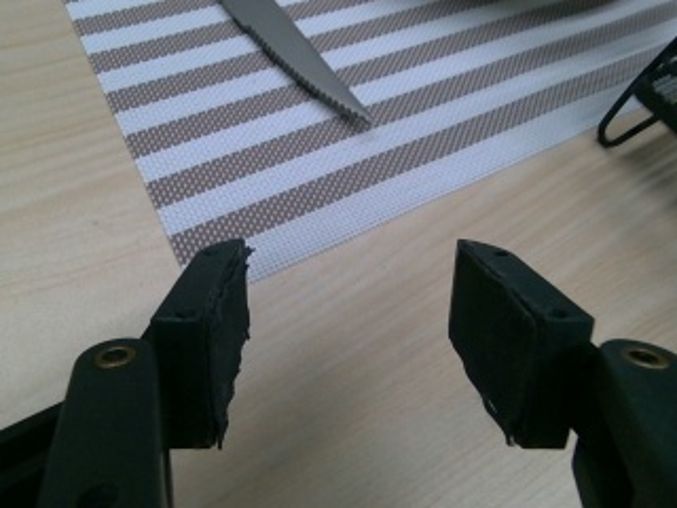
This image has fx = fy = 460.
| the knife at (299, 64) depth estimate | 18.4 cm. |
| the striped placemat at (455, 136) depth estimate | 18.3 cm. |
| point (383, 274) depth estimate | 15.0 cm. |
